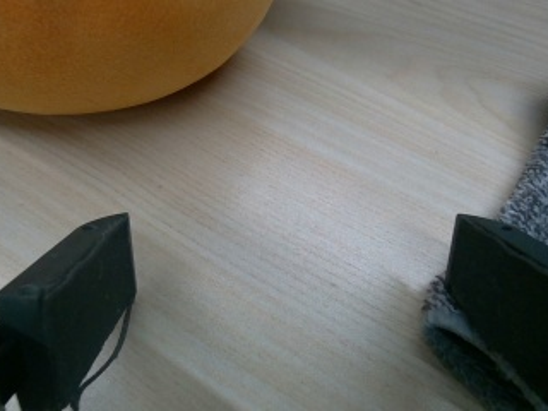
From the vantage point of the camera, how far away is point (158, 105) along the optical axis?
137mm

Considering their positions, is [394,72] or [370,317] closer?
[370,317]

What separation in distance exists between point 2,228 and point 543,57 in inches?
8.78

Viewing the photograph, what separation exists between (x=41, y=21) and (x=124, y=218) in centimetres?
4.5

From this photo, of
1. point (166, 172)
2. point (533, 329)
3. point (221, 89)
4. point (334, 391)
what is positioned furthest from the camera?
point (221, 89)

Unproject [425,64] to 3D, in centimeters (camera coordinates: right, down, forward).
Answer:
(6.5, -6.0, 16.1)

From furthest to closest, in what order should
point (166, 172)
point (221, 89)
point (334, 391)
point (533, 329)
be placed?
point (221, 89)
point (166, 172)
point (334, 391)
point (533, 329)

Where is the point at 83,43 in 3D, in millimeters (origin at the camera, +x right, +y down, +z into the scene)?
(-44, -37, 84)

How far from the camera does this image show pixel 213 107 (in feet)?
0.458

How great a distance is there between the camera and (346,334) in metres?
0.101

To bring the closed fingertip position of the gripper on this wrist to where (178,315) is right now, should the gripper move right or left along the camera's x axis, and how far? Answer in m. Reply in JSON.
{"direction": "left", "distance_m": 0.030}

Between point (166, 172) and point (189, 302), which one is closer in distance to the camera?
point (189, 302)

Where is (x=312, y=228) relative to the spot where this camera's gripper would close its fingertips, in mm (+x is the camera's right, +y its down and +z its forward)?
(8, 1, 4)

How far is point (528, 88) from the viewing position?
0.158m

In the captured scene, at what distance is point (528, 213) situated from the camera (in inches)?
4.43

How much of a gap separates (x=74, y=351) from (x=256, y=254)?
0.058 m

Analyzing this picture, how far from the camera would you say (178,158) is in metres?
0.126

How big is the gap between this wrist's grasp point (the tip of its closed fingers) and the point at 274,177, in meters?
0.021

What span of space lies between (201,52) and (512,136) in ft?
0.389

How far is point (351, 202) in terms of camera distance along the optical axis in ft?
0.402

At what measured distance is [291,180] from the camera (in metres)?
0.125

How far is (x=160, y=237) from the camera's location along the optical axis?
0.364 feet

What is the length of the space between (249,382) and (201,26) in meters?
0.093

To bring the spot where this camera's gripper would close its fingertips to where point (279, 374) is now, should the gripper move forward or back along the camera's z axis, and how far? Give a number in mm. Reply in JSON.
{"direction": "back", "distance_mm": 19}

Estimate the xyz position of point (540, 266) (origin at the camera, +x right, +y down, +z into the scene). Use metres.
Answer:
(0.046, 0.010, 0.065)

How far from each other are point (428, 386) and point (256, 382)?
44 millimetres

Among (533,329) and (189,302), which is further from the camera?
(189,302)
